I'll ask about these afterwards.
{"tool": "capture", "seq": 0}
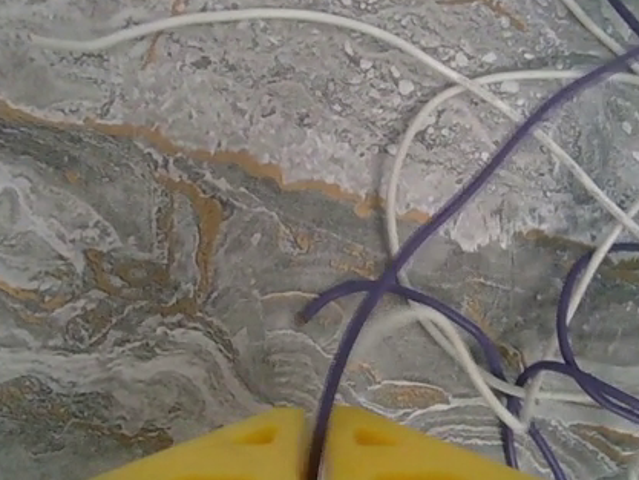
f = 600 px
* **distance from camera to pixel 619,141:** 13.7 cm
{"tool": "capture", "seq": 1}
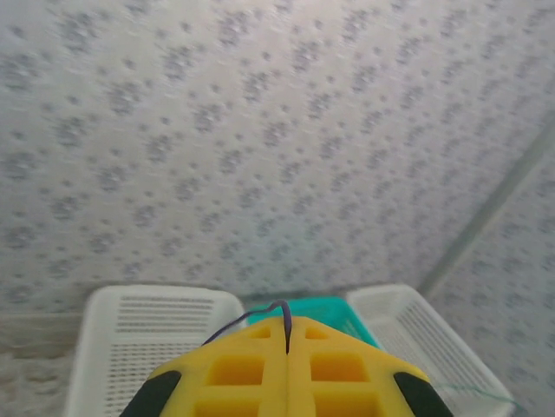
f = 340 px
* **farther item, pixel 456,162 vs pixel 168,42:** pixel 456,162
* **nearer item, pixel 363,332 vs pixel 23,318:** pixel 23,318
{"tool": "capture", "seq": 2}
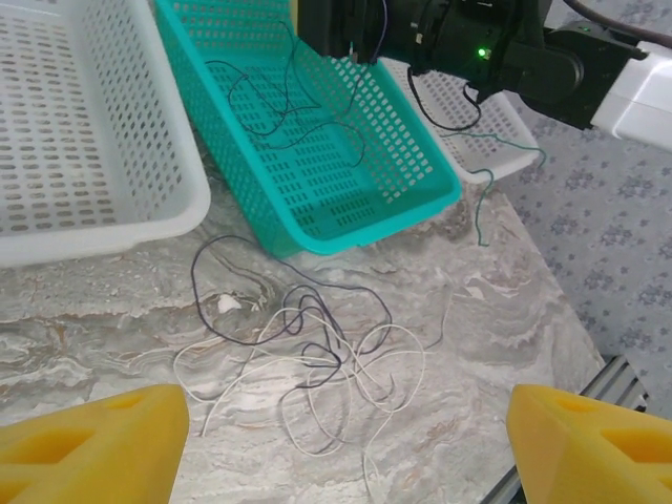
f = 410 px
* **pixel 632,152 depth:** 66.2 cm
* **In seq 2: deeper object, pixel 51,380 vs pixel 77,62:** pixel 77,62
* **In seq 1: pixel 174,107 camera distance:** 48.8 cm
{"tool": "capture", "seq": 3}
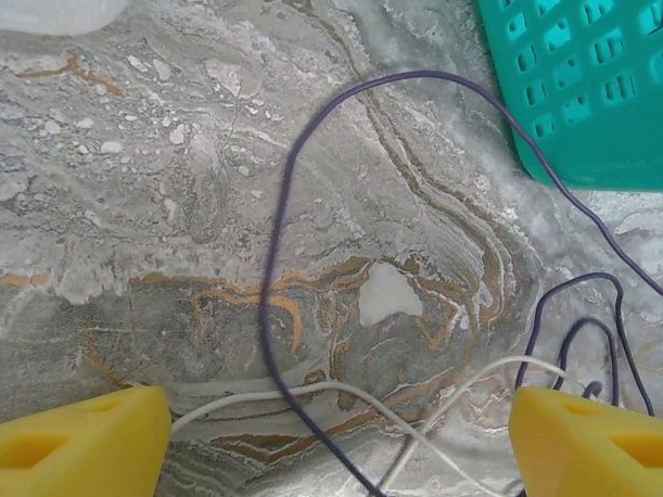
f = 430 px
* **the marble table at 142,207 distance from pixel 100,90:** 2.9 cm
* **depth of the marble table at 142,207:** 10.2 cm
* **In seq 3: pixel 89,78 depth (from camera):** 10.0 cm
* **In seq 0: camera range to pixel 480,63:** 12.7 cm
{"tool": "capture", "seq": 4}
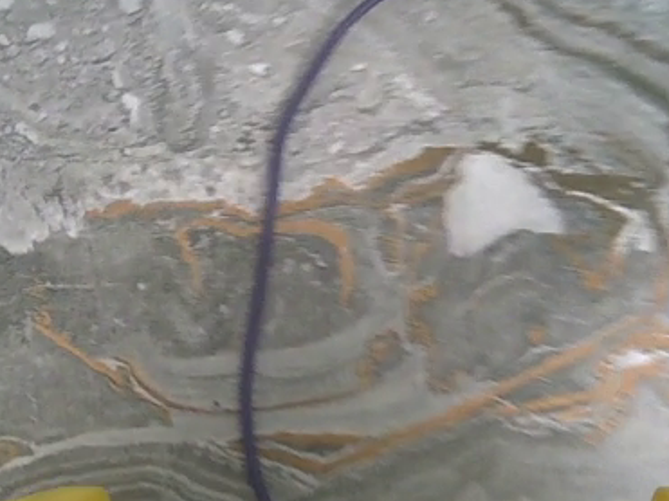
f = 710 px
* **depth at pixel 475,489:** 11.7 cm
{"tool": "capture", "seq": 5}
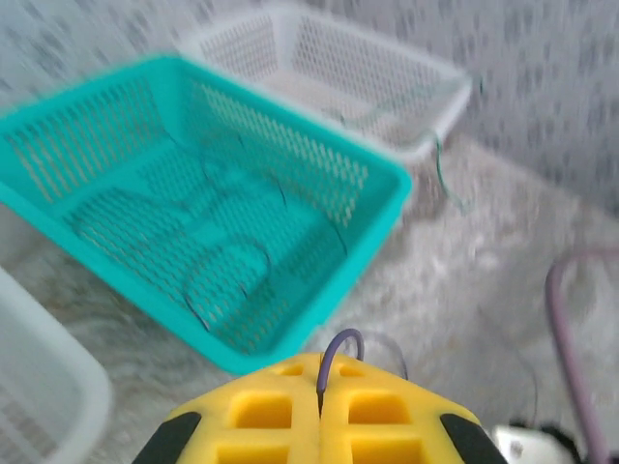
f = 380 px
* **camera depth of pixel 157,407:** 30.5 cm
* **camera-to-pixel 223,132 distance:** 47.1 cm
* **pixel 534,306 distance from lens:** 42.8 cm
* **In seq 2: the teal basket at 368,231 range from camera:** 37.8 cm
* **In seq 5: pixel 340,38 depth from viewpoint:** 60.7 cm
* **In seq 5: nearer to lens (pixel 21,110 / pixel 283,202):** pixel 21,110
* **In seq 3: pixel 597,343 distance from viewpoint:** 15.8 cm
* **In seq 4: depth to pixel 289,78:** 12.3 cm
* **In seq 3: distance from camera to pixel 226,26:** 11.4 cm
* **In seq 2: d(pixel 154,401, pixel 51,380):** 28.1 cm
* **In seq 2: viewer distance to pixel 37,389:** 28.7 cm
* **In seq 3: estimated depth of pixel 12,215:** 9.1 cm
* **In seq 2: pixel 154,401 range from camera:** 8.1 cm
